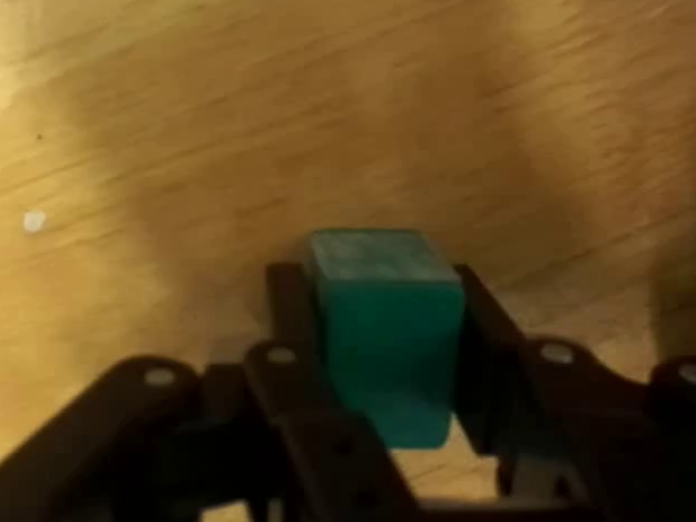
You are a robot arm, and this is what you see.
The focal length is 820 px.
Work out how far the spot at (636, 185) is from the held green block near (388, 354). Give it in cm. Roughly 6.9 cm.
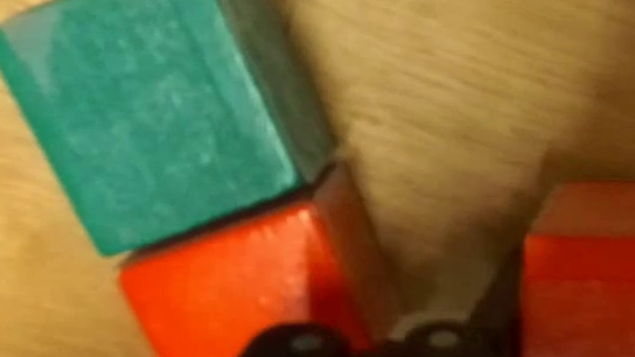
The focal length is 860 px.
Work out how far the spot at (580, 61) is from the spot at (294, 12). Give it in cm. Roughly 5.3 cm.
